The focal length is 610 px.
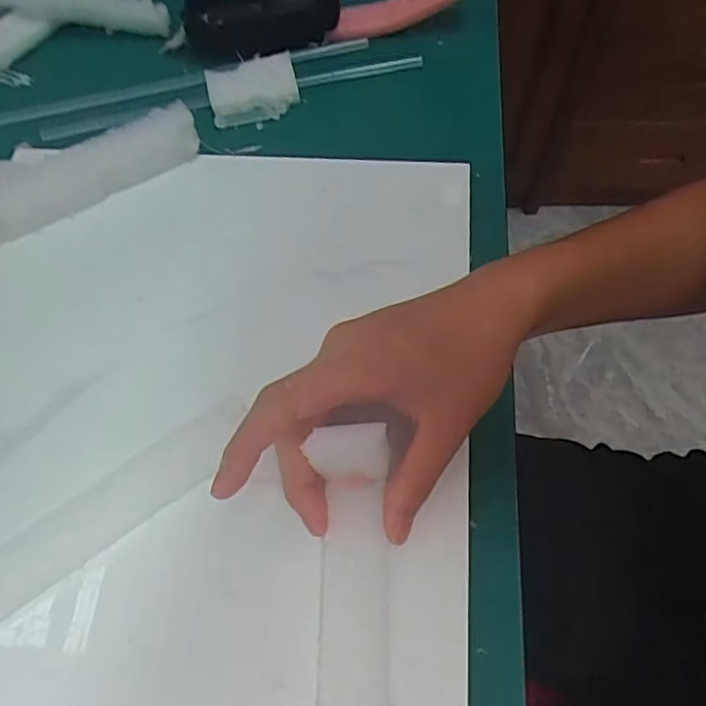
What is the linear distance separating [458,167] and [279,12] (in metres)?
0.205

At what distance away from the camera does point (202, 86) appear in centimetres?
42.3

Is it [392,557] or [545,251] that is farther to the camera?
[545,251]

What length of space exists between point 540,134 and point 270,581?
103.1cm

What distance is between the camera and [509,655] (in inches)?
10.72

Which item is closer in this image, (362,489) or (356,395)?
(356,395)

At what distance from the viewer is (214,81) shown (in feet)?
1.373

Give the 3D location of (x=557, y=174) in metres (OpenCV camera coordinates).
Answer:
(0.406, -0.353, 1.212)

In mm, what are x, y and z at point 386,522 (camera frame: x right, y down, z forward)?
(15, 75, 272)

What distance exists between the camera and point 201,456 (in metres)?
0.300

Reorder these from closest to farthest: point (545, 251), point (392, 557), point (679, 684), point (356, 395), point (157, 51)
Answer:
1. point (356, 395)
2. point (392, 557)
3. point (545, 251)
4. point (679, 684)
5. point (157, 51)

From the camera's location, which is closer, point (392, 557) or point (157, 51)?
point (392, 557)

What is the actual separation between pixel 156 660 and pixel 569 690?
28.0 cm

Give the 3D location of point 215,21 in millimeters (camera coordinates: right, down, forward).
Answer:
(-103, -248, 457)

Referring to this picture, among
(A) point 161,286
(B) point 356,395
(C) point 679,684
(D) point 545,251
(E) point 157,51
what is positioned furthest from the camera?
(E) point 157,51

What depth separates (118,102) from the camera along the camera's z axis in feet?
1.431

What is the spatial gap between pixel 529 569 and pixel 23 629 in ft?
1.045

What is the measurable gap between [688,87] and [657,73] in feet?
0.262

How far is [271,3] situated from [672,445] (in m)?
0.978

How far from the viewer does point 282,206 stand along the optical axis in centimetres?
37.4

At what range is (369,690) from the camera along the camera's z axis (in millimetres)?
255

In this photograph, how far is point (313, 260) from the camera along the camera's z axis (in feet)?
1.162

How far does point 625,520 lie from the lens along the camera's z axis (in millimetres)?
441
